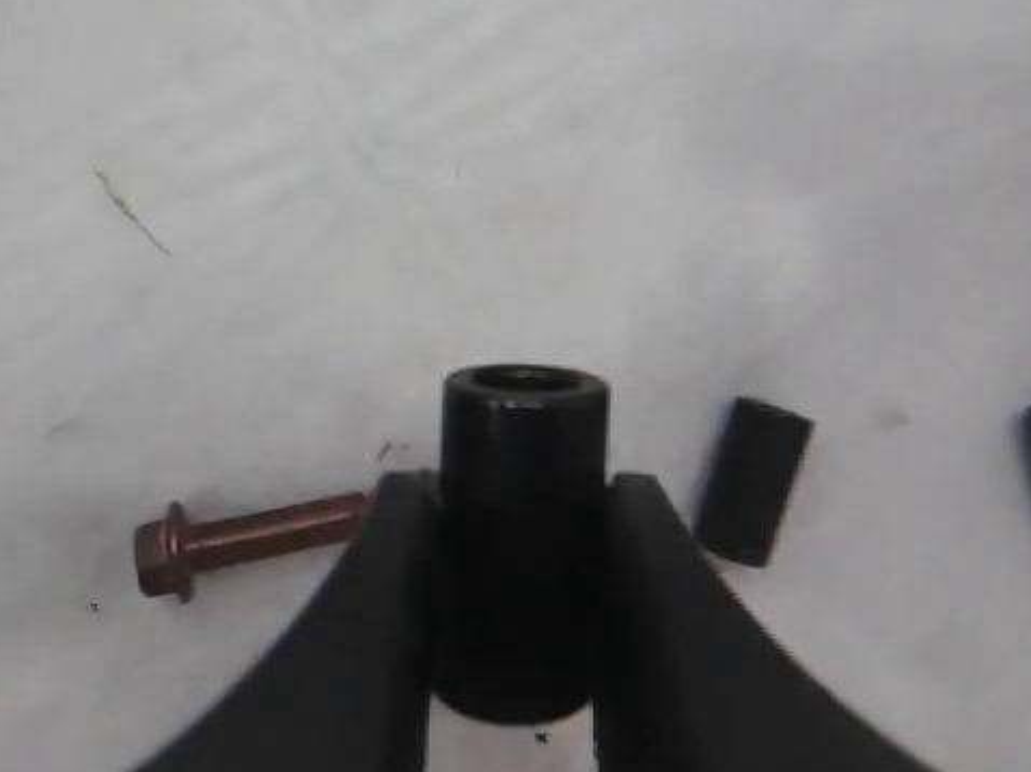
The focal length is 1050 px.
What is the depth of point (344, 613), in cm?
8.2
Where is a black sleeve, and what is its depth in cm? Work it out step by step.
Location: (523, 535)
Edges: (517, 725), (527, 366)
Size in pixels = sqrt((527 - 517)**2 + (725 - 366)**2) = 359 px
True size ~ 3.6 cm
Depth = focal length * true size / size in pixels = 1050 * 3.6 / 359 = 10.5 cm
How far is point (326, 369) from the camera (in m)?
0.241
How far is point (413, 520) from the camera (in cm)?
9.7
